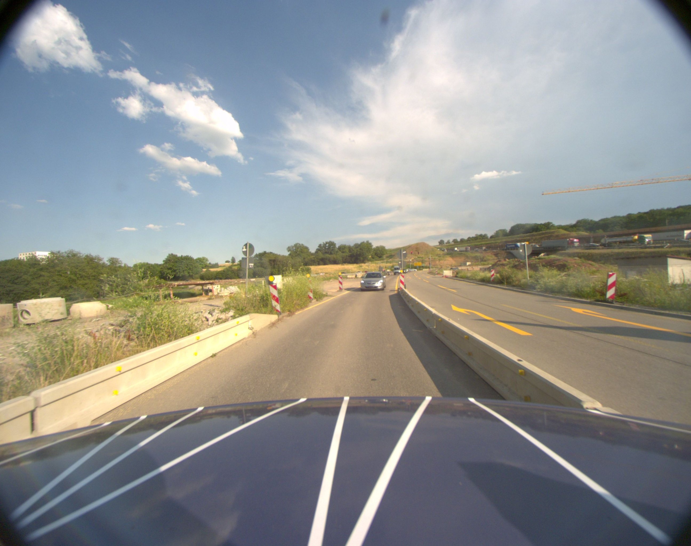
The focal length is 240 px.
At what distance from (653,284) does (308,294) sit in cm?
1551

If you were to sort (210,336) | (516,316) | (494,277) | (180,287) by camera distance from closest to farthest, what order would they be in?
(210,336) → (516,316) → (180,287) → (494,277)

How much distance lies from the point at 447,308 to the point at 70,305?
1908 cm

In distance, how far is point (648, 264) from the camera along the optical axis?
32.5m

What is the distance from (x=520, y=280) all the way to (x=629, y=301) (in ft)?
29.4

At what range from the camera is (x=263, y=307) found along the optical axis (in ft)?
26.3

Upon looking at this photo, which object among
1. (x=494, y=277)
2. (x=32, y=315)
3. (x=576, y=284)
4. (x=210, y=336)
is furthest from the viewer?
(x=494, y=277)

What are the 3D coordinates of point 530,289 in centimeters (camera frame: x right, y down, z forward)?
(1118, 85, 1482)

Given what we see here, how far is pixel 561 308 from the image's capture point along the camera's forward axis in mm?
9658

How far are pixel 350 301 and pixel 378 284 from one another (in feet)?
19.2

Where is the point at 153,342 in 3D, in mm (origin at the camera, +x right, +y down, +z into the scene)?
(-3385, 1172, 4244)

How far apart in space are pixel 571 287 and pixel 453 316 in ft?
25.7

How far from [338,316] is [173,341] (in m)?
5.52

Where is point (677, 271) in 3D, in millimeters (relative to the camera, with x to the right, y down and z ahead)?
(41884, -593, 30786)

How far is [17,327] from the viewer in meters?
10.0

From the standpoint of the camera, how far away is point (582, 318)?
304 inches

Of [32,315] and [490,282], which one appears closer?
[32,315]

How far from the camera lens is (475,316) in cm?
869

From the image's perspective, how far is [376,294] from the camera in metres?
16.6

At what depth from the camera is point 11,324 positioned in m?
9.47

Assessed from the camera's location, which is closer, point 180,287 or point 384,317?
point 384,317

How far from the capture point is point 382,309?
418 inches

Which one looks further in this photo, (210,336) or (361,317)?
(361,317)
